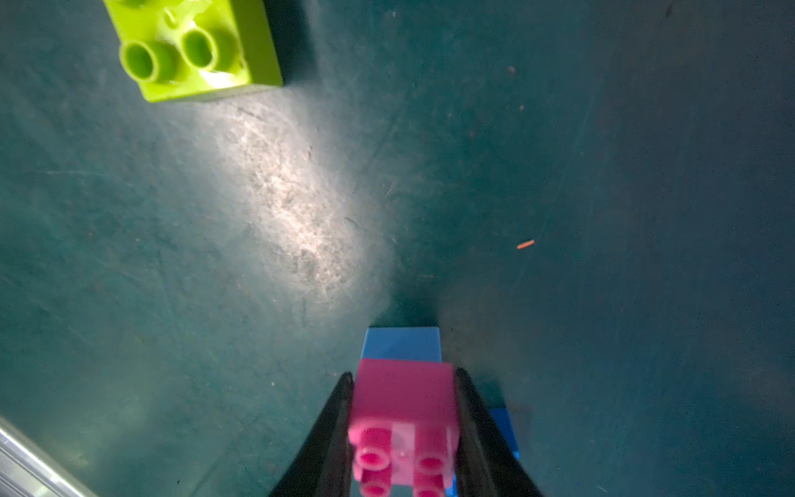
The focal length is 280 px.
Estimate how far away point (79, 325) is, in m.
0.135
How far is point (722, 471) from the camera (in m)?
0.142
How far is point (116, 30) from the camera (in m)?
0.088
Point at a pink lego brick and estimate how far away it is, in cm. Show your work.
Pixel: (404, 430)
Edges: (348, 427), (459, 427)
Size in pixels = 459 - 348 = 111 px
Physical size ≈ 3.1 cm
Distance = focal length * physical size / size in pixels = 280 * 3.1 / 111 = 7.8 cm
